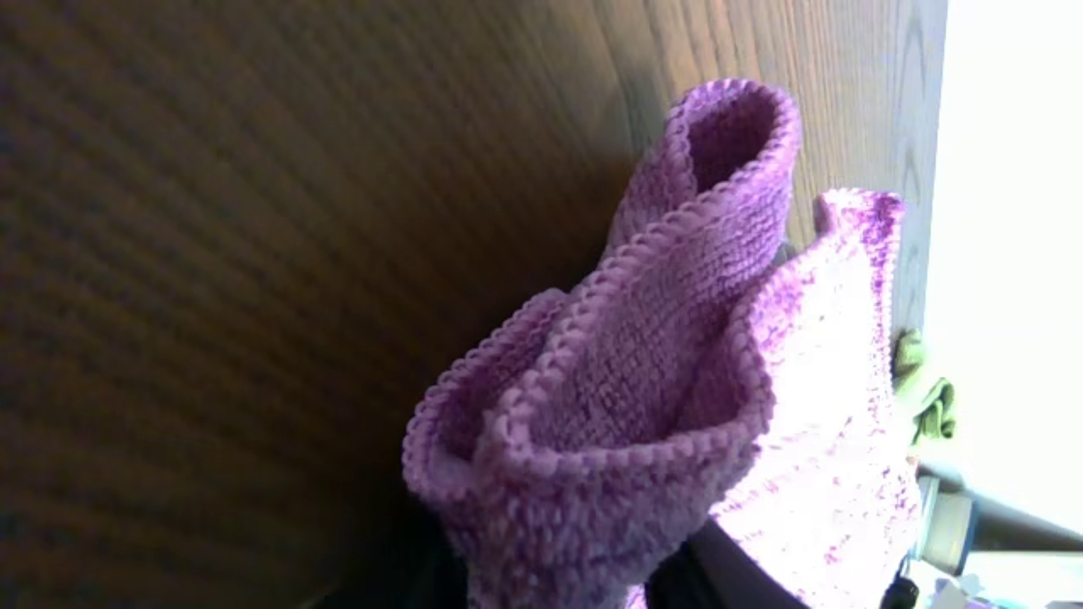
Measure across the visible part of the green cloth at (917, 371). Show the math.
True size ≈ 11.3 cm
Edges: (905, 332), (939, 438)
Apparent size = sqrt((939 - 905)^2 + (438 - 332)^2) = 111 px
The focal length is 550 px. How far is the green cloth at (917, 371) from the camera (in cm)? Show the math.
Depth = focal length * true size / apparent size = 550 * 11.3 / 111 = 56.0 cm
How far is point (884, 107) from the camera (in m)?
0.28
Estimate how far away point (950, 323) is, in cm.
72.0
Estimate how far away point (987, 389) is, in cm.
82.2
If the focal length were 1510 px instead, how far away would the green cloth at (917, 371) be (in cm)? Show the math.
Depth = focal length * true size / apparent size = 1510 * 11.3 / 111 = 153.7 cm
